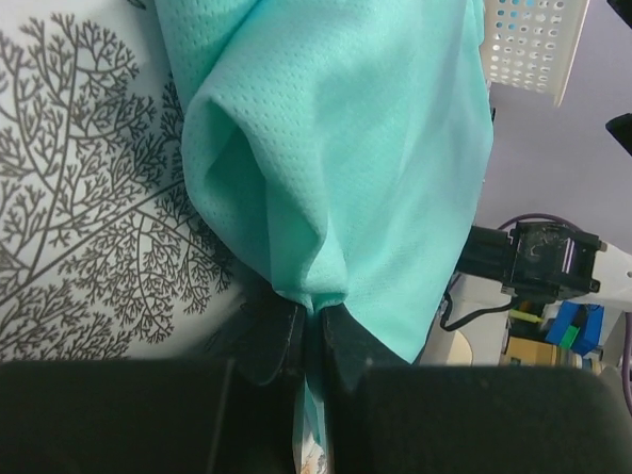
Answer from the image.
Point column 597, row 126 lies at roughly 63.9 centimetres from the camera.
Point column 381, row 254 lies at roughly 16.8 centimetres from the camera.
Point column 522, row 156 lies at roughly 72.2 centimetres from the camera.
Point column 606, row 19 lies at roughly 54.2 centimetres from the camera.
